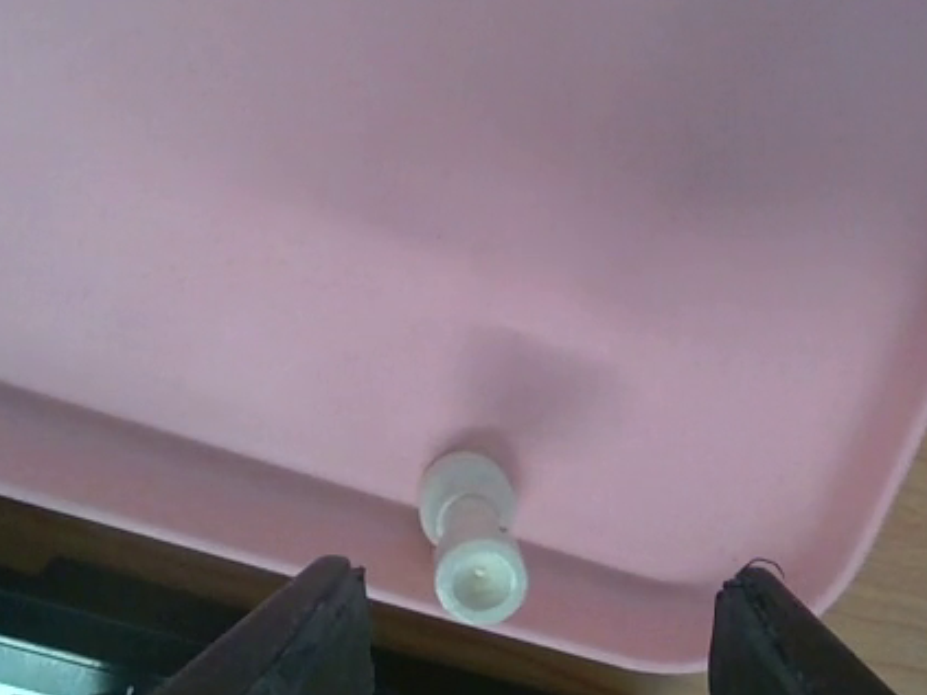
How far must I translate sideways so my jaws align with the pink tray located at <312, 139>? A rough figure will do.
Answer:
Roughly 4 cm left.
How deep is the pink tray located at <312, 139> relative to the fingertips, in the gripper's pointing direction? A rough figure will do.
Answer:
About 6 cm along the axis.
